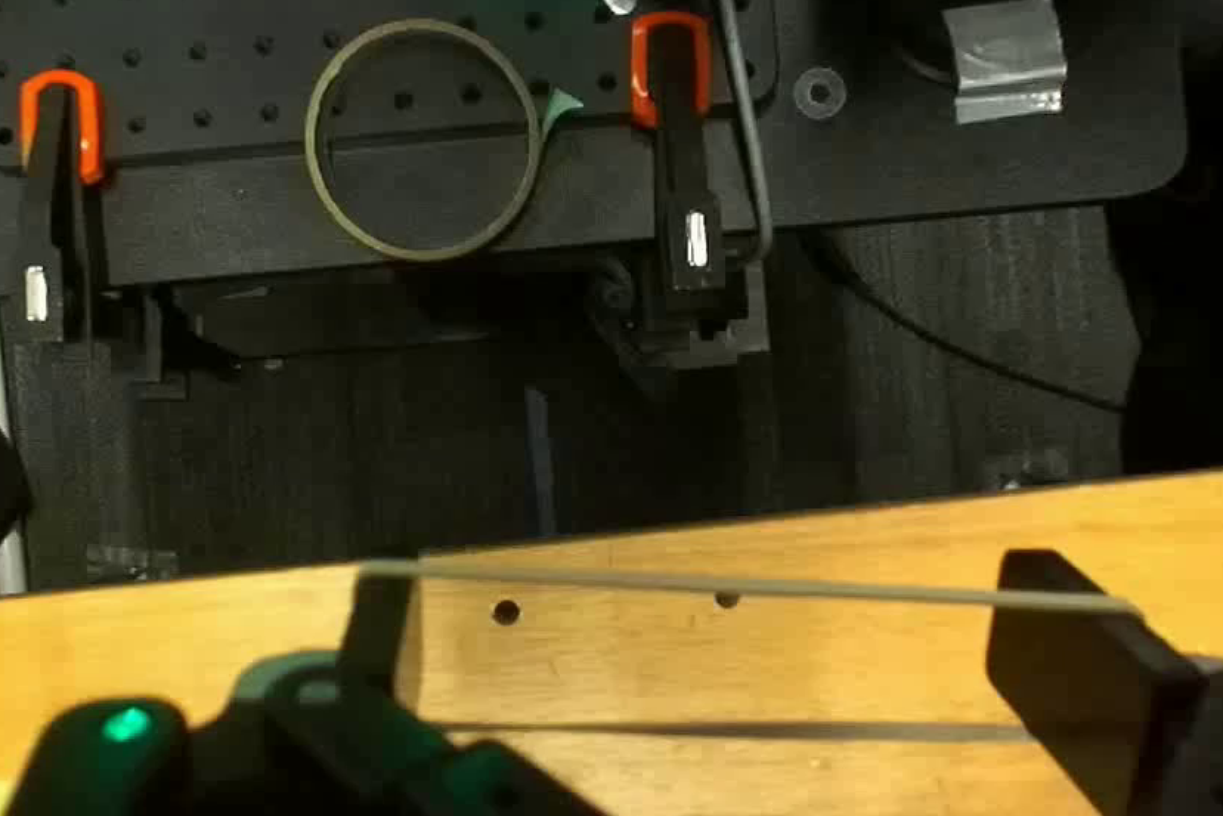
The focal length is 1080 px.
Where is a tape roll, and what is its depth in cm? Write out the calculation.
Location: (412, 28)
Endpoints: (335, 54), (507, 227)
Size in the image = sqrt((507 - 335)^2 + (227 - 54)^2) = 244 px
True size ≈ 10.1 cm
Distance from the camera = focal length * true size / size in the image = 1080 * 10.1 / 244 = 44.7 cm
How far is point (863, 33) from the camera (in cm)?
44.3
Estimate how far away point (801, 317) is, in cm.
121.7
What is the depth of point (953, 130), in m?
0.442
